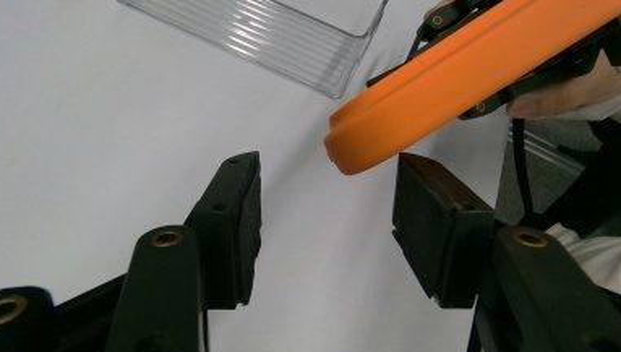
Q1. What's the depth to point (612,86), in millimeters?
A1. It's 203 mm away.

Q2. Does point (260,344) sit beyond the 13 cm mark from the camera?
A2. yes

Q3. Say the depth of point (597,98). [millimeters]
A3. Estimated at 205 mm.

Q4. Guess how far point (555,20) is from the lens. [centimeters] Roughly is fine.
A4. Around 7 cm.

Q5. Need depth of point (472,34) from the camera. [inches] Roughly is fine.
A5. Depth: 3 in.

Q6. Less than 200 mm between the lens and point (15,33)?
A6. no

